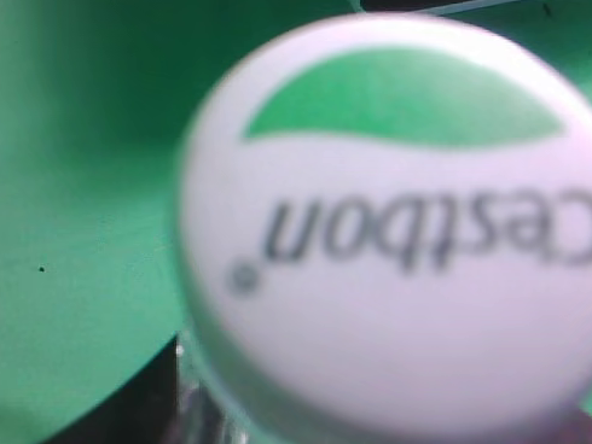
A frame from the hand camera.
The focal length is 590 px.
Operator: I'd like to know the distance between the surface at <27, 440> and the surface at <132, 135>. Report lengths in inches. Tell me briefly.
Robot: Close to 9.0 in.
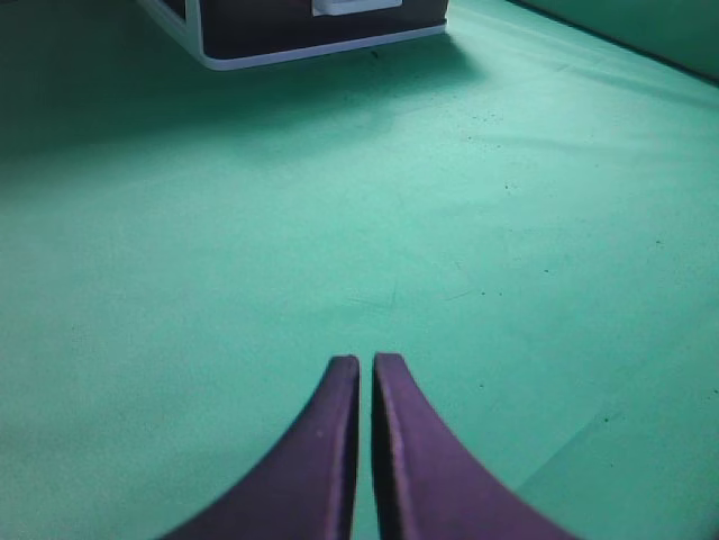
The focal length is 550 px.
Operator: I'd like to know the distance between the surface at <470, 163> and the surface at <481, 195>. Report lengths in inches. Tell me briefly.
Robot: Close to 1.9 in.
